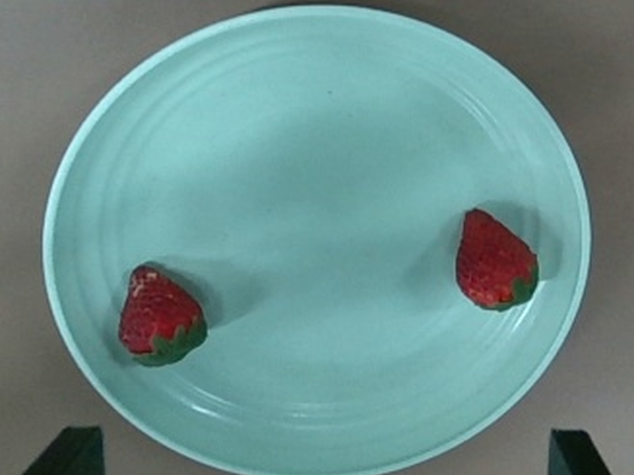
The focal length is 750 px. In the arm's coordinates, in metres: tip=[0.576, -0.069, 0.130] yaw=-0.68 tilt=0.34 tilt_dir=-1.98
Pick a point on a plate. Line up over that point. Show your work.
Plate: pixel (315, 156)
Going straight down, the gripper lands at: (315, 187)
Gap right in the picture ≈ 0.001 m
Gap up in the picture ≈ 0.013 m
Picture right, in the arm's axes = (cos(yaw), sin(yaw)) = (cos(-0.68), sin(-0.68)) = (0.778, -0.629)
Picture up, in the arm's axes = (-sin(yaw), cos(yaw)) = (0.629, 0.778)
Move = gap right * picture right + gap up * picture up = 0.001 * (0.778, -0.629) + 0.013 * (0.629, 0.778) = (0.009, 0.009) m
New position = tip + move = (0.576, -0.069) + (0.009, 0.009) = (0.585, -0.060) m
Distance to move = sqrt(0.009^2 + 0.009^2) = 0.013 m
Already lined up (within 0.02 m)? 0.013 < 0.02, so yes
